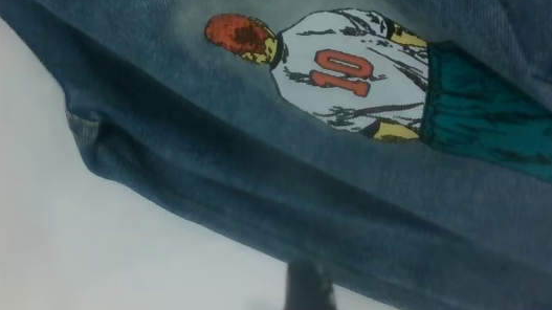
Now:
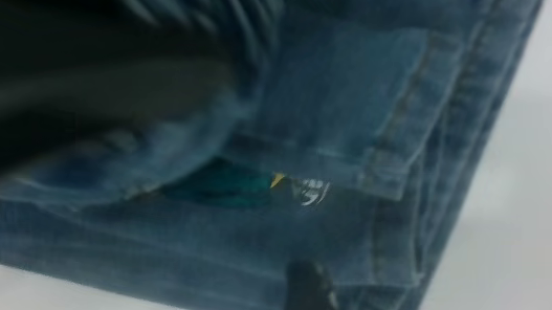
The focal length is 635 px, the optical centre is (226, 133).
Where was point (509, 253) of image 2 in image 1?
out of view
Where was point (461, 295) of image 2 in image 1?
out of view
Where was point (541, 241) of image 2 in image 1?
out of view
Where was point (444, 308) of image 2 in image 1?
out of view
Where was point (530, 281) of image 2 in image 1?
out of view
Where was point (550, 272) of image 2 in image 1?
out of view
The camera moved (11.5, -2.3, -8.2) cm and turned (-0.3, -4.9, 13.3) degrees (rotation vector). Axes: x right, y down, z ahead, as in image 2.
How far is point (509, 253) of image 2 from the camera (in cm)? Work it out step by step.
In image 1: out of view, so can't triangulate
Depth by eye ≈ 29.7 cm
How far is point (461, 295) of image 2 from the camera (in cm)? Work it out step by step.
In image 1: out of view, so can't triangulate
Depth by eye ≈ 30.1 cm
